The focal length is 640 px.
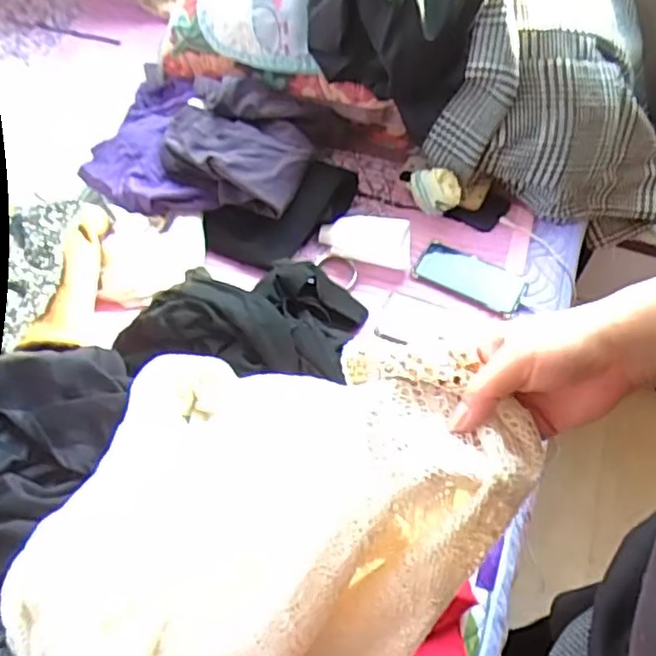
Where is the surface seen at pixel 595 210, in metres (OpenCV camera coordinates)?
(0.426, -0.187, 1.028)

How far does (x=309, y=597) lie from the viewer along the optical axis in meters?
0.436

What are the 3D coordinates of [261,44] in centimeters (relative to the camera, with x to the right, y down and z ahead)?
(-9.9, -42.5, 96.6)

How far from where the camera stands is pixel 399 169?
1066 mm

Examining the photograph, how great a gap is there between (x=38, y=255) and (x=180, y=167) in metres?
0.228

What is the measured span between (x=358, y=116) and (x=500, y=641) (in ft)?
2.467

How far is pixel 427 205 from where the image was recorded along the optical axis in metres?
0.991

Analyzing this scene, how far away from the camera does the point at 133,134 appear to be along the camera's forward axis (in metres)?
0.943

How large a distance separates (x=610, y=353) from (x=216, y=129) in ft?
2.440

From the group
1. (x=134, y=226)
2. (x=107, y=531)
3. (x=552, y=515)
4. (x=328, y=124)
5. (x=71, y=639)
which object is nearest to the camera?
(x=71, y=639)

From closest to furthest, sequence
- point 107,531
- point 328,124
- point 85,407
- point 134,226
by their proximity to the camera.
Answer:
point 107,531, point 85,407, point 134,226, point 328,124

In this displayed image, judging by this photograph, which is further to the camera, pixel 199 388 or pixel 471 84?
pixel 471 84

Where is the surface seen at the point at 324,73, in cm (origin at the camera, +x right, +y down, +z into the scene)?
(-0.6, -38.1, 96.3)

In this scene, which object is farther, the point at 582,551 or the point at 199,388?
the point at 582,551

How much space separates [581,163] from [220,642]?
0.801 metres

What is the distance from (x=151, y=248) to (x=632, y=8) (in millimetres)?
878

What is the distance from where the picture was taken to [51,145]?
1.195 m

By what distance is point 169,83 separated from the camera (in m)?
1.044

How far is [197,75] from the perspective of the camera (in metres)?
1.016

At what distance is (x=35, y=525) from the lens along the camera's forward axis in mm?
658

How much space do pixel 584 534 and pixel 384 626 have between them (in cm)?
84.1

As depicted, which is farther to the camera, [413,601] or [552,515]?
[552,515]

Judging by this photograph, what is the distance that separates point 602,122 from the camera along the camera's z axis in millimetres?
919
